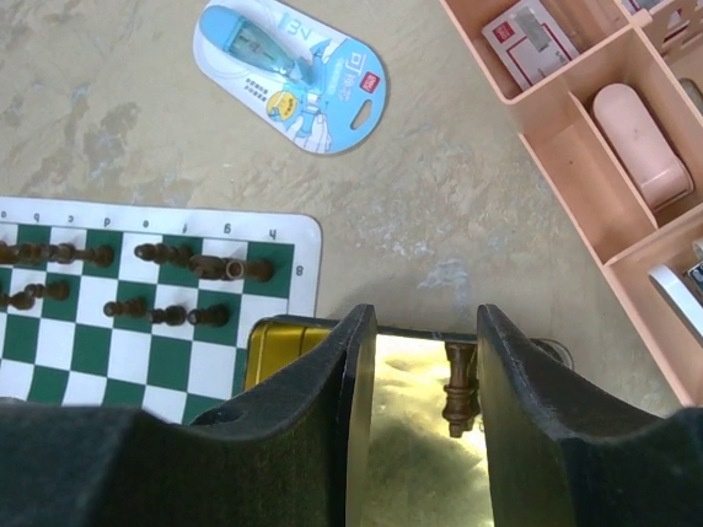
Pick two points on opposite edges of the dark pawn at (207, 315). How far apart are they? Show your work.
Real span ≈ 2.7 cm
Edges: (188, 315), (227, 315)
Span in pixels = 227 - 188 = 39 px
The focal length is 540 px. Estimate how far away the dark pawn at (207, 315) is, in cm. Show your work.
Depth = focal length * real span / span in pixels = 540 * 2.7 / 39 = 37.4 cm
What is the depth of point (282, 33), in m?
0.37
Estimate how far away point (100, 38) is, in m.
0.42
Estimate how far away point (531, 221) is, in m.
0.32
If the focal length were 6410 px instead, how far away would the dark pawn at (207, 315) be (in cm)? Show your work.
Depth = focal length * real span / span in pixels = 6410 * 2.7 / 39 = 443.8 cm
